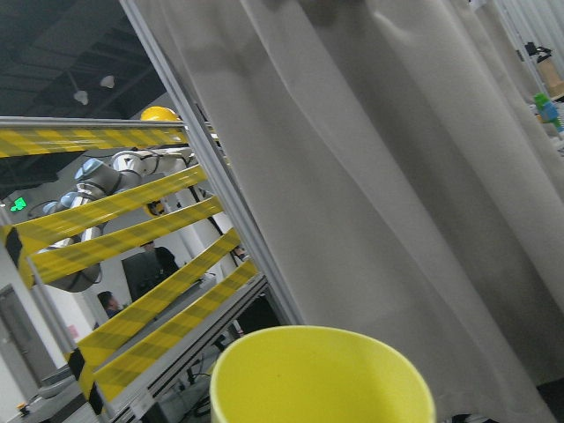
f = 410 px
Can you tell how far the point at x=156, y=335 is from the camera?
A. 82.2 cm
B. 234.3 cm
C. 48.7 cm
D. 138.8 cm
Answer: D
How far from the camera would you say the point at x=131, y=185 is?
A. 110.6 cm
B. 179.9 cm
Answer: B
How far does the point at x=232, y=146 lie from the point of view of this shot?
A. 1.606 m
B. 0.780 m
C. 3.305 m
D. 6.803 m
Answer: B
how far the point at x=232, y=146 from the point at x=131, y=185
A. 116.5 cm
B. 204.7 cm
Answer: A
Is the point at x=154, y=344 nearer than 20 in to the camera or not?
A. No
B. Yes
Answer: A
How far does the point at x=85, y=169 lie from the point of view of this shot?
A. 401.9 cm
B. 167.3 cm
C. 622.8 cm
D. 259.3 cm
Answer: B
